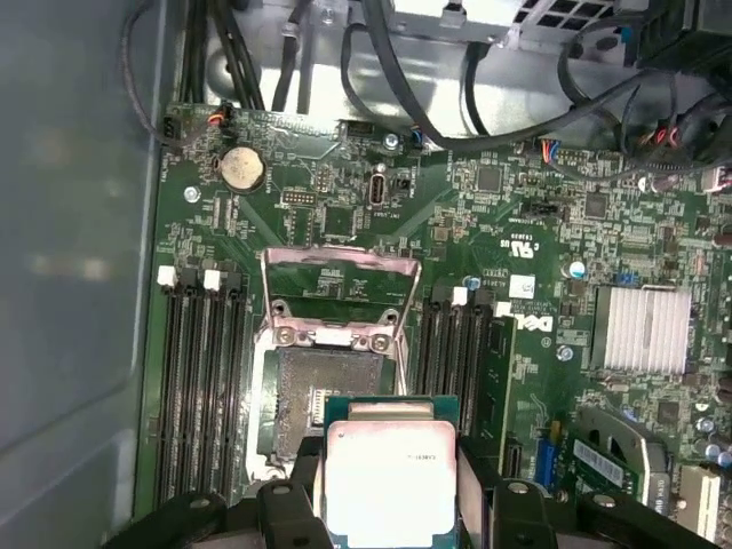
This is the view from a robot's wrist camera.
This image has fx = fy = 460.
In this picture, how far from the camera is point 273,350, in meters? 0.224 m.
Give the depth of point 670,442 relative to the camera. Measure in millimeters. 244 mm.
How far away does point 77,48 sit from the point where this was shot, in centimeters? 15.0 cm.
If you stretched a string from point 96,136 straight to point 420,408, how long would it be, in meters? 0.154 m.
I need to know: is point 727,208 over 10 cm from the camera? Yep.
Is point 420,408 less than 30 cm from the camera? Yep.
